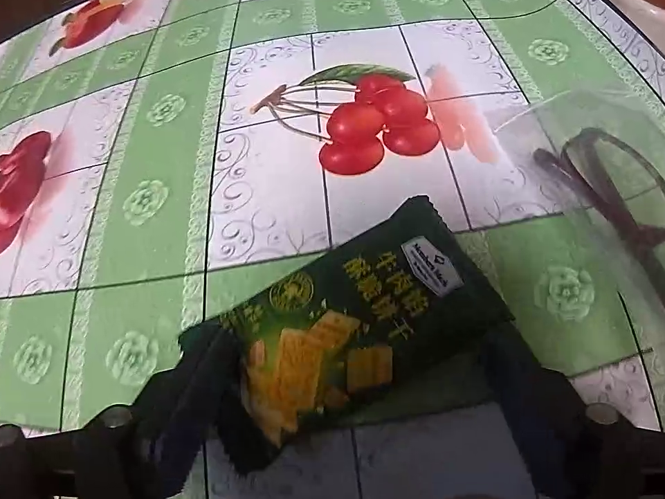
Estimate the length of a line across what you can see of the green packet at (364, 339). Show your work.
Real size ≈ 4.0 cm
Edges: (315, 260), (393, 386)
Size in the image = √((393 − 315)² + (386 − 260)²) = 148 px
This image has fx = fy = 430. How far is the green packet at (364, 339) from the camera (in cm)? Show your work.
Depth = focal length × real size ÷ size in the image = 430 × 4.0 ÷ 148 = 11.6 cm
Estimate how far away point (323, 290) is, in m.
0.113
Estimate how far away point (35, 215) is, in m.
0.166
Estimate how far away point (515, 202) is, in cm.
14.7
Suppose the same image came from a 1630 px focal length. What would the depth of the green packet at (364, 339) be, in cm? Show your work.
Depth = focal length × real size ÷ size in the image = 1630 × 4.0 ÷ 148 = 44.1 cm
